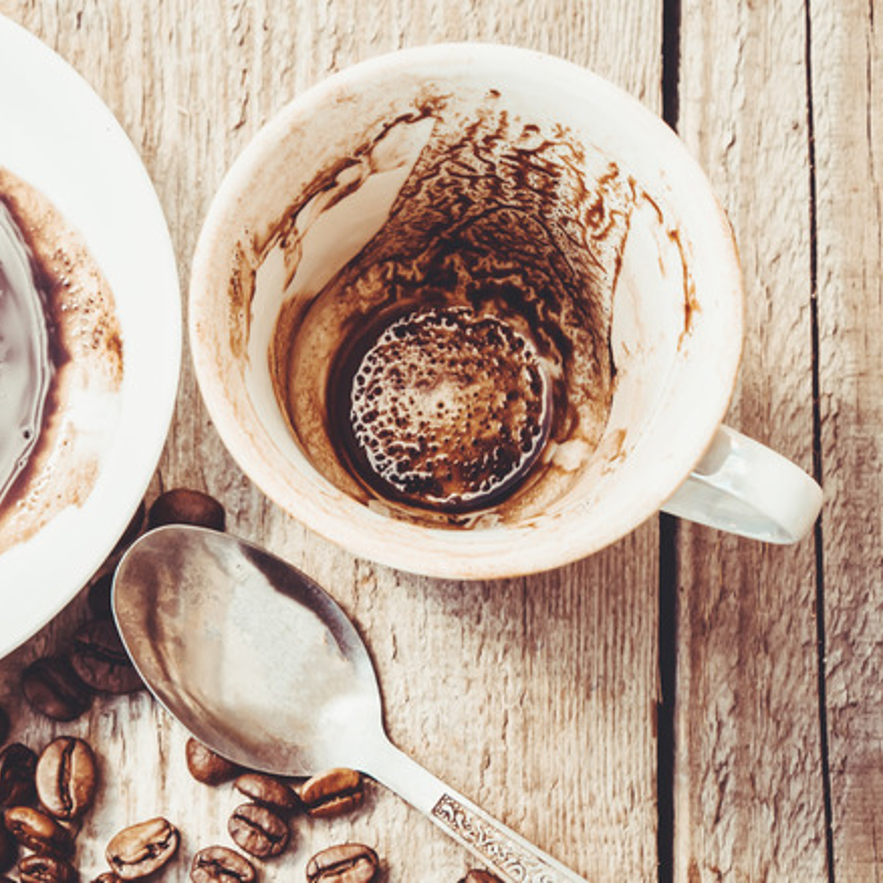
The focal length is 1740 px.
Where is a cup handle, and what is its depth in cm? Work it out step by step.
Location: (748, 492)
Edge pixels: (686, 478), (821, 509)
Apparent span = √((821 − 686)² + (509 − 478)²) = 139 px
Real span ≈ 1.9 cm
Depth = focal length × real span ÷ apparent span = 1740 × 1.9 ÷ 139 = 23.8 cm
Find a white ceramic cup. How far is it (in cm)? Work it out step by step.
Location: (644, 305)
Edge pixels: (226, 178), (819, 492)
Apparent span = √((819 − 226)² + (492 − 178)²) = 671 px
Real span ≈ 9.6 cm
Depth = focal length × real span ÷ apparent span = 1740 × 9.6 ÷ 671 = 24.9 cm
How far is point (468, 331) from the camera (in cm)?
30.4
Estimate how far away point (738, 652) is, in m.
0.323
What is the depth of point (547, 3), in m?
0.324
